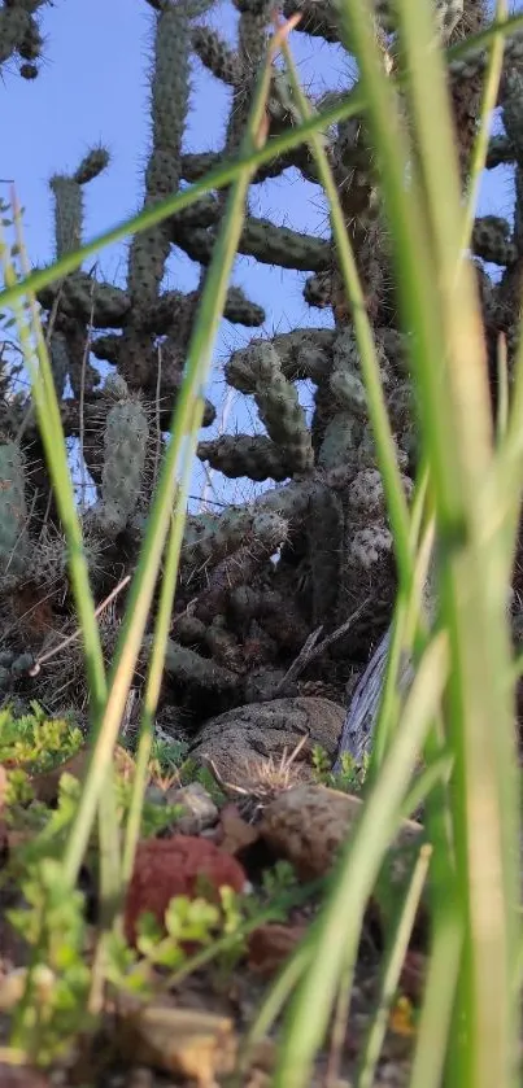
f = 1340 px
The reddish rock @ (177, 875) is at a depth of 66.6 cm.
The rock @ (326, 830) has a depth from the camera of 73.0 cm.
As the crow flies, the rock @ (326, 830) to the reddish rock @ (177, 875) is 10.1 cm.
